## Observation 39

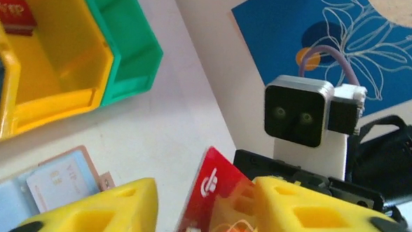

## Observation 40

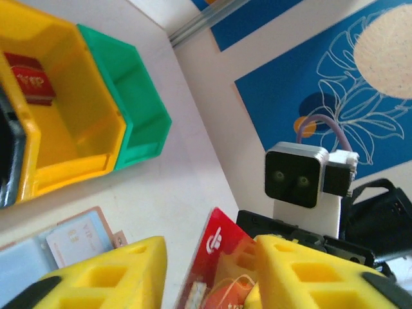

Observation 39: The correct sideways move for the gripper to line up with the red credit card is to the left.
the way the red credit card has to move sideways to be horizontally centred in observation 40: right.
